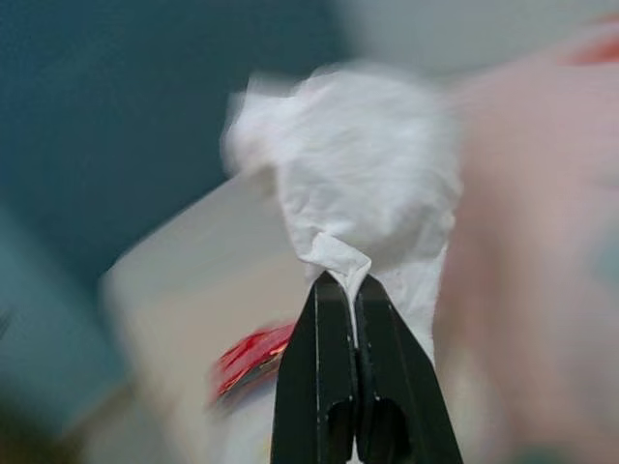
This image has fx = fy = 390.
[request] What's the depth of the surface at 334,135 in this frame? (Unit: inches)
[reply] about 5.5 inches
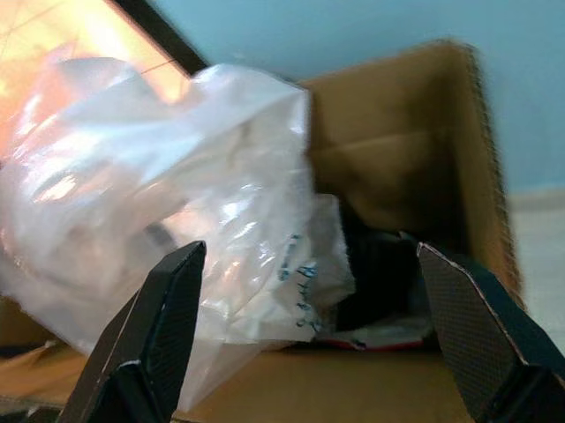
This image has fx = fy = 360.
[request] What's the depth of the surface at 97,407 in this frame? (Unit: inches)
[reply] about 2.4 inches
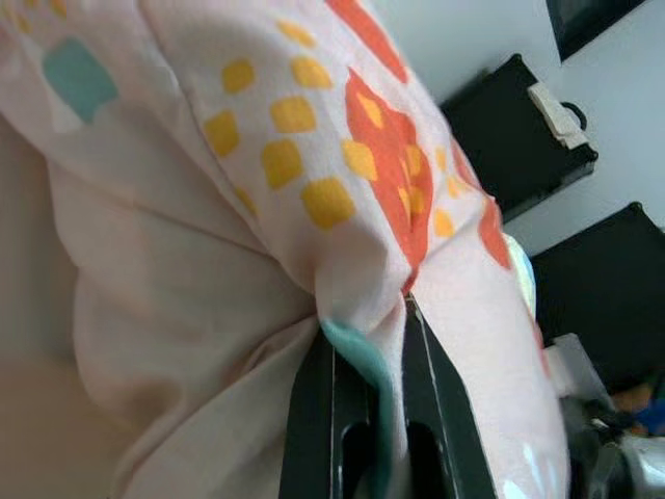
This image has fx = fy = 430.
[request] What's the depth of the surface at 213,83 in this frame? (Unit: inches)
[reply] about 3.1 inches
